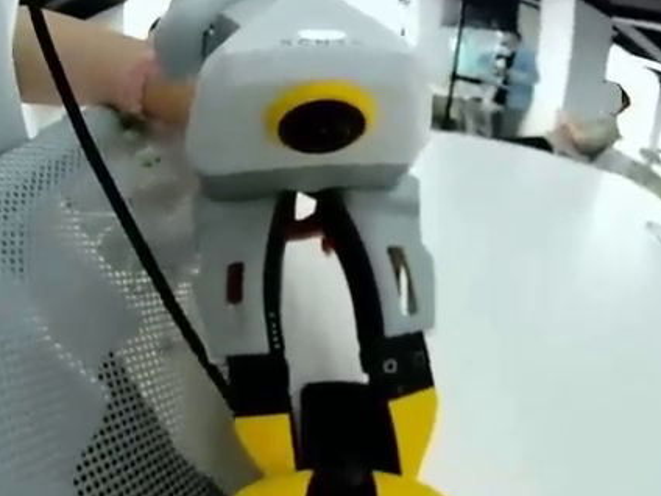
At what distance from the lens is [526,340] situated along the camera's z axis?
185mm

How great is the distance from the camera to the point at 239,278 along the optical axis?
4.53 inches

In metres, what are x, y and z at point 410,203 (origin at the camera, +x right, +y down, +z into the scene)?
(0.031, -0.018, 0.127)

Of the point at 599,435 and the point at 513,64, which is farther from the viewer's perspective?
the point at 513,64

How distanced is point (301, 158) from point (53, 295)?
14.9 centimetres

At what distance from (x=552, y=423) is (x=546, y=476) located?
0.111 ft

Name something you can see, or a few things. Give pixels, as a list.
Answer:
- black cable (117, 208)

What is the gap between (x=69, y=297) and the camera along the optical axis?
0.454ft

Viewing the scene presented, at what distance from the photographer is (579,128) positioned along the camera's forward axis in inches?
60.05

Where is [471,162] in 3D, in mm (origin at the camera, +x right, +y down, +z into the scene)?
(234, -152, 511)

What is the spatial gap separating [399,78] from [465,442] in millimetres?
153

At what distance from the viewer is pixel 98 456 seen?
0.103 m

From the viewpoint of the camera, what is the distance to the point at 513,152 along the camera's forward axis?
643mm

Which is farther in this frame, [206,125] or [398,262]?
[398,262]

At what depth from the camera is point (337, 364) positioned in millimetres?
170

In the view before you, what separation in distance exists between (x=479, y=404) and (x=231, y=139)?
0.542ft

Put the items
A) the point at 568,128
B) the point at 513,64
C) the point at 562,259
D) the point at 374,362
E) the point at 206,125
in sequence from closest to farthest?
the point at 206,125 < the point at 374,362 < the point at 562,259 < the point at 568,128 < the point at 513,64

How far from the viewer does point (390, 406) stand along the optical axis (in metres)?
0.108
